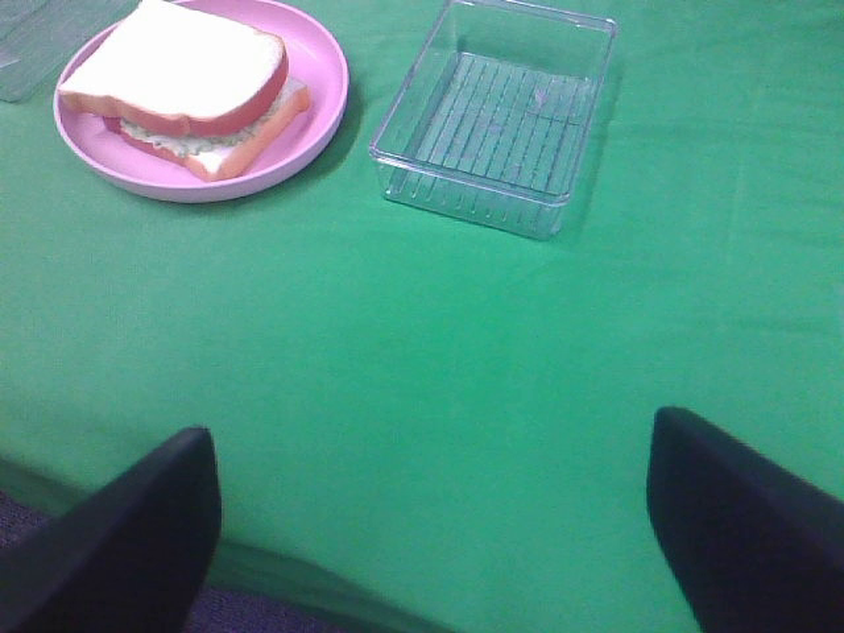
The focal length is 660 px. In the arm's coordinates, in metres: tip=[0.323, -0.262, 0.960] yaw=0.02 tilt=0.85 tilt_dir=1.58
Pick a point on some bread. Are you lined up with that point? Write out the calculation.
Bread: pixel (160, 69)
Where the gripper would land if lowered straight down: (403, 579)
Gap right in the picture ≈ -0.167 m
Gap up in the picture ≈ 0.315 m
Picture right, in the arm's axes = (cos(yaw), sin(yaw)) = (cos(0.02), sin(0.02)) = (1.000, 0.020)
Picture up, in the arm's axes = (-sin(yaw), cos(yaw)) = (-0.020, 1.000)
Move = gap right × picture right + gap up × picture up = -0.167 × (1.000, 0.020) + 0.315 × (-0.020, 1.000) = (-0.173, 0.312) m
Target = tip + move = (0.323, -0.262) + (-0.173, 0.312) = (0.150, 0.050) m
Length of the move = √((-0.173)² + 0.312²) = 0.357 m
Lined up (within 0.02 m)? 0.357 ≥ 0.02, so no
